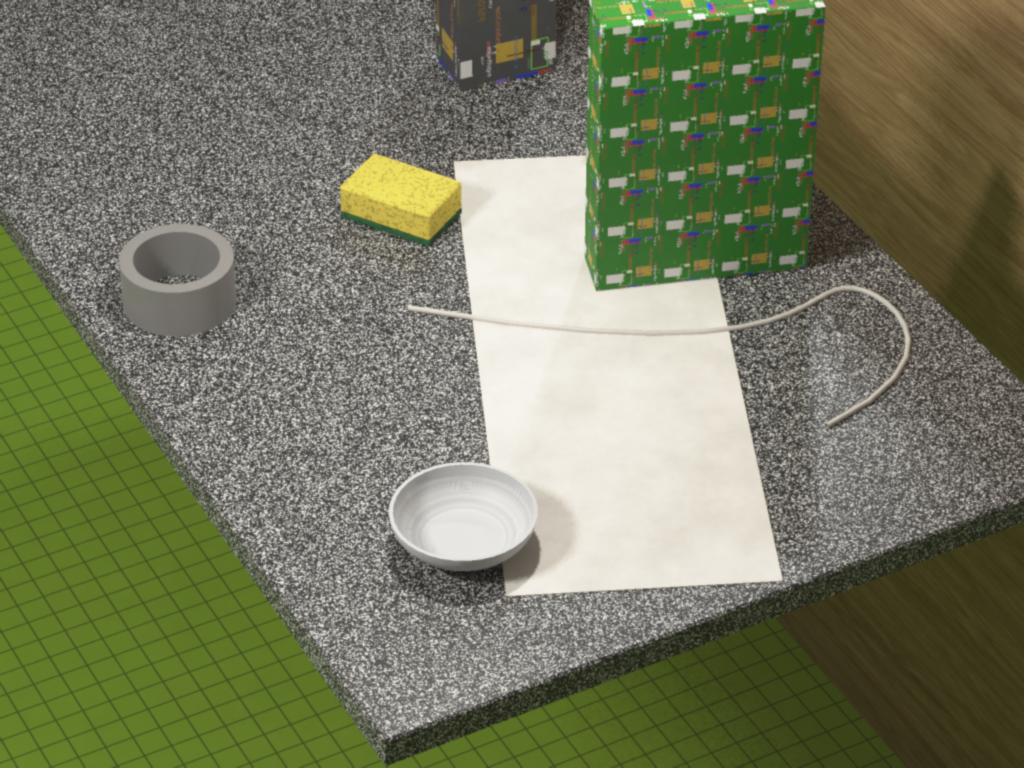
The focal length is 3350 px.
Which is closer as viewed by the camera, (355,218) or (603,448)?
(603,448)

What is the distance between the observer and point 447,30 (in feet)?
10.46

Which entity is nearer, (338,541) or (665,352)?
(338,541)

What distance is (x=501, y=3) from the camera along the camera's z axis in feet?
10.35

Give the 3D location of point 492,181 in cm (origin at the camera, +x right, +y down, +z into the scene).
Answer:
(-1.8, -18.7, 308.3)

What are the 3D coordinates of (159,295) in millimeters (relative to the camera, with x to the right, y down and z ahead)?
(-303, -76, 2878)

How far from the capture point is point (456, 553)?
2681 millimetres

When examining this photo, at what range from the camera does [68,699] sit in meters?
3.76

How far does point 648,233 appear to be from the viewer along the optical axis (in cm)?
292.4

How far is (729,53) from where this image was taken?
2.82 m

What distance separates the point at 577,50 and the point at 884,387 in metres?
0.58

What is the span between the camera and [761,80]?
284.3 cm

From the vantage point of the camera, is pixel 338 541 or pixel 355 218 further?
pixel 355 218

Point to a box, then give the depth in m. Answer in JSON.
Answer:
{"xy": [700, 138], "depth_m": 2.870}

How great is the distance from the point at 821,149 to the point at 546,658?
98.5cm

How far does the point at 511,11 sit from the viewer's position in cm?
316.3

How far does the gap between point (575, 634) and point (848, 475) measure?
0.30m

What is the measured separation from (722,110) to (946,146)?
0.41 m
